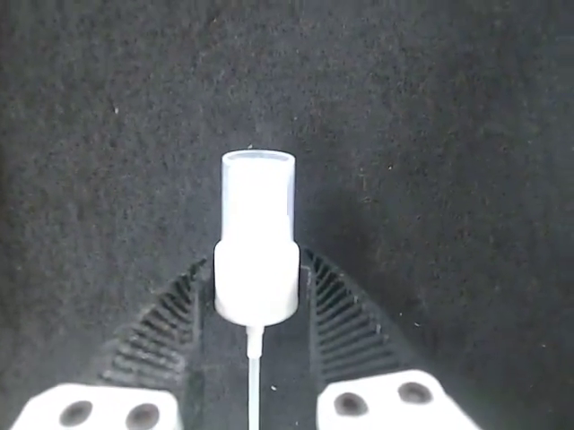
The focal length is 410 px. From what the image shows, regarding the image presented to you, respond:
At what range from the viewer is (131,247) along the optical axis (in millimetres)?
148

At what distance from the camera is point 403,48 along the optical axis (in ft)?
0.48

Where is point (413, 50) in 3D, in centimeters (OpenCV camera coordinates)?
(4.7, -5.7, 14.6)

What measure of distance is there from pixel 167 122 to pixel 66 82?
0.04m

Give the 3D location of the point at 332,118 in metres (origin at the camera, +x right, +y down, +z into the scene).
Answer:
(0.018, -0.033, 0.147)

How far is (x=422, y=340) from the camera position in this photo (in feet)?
0.49

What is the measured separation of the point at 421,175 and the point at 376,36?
52 millimetres

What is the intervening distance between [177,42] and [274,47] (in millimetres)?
35

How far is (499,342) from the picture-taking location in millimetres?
150

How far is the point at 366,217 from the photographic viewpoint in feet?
0.49

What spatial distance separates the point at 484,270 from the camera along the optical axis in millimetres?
149

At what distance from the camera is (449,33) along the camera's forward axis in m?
0.15

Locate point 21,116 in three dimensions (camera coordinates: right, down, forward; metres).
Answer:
(-0.092, -0.033, 0.145)

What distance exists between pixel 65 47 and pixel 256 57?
0.219 ft

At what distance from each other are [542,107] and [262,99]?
3.96 inches

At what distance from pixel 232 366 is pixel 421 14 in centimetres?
14.4

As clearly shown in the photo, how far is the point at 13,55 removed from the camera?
14.4cm

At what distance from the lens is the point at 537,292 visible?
14.9cm
